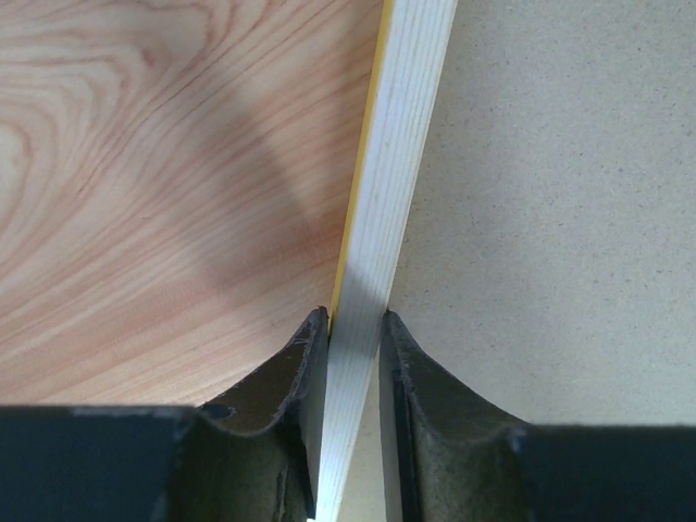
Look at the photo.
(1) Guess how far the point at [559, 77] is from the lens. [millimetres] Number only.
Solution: 126
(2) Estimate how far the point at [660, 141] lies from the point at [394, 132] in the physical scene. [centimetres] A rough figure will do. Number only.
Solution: 8
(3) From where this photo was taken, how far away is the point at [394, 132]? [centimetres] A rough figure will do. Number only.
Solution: 12
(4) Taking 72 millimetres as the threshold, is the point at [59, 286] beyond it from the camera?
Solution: Yep
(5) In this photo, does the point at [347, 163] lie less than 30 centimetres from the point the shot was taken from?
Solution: Yep
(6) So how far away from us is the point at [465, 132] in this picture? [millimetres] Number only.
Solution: 131
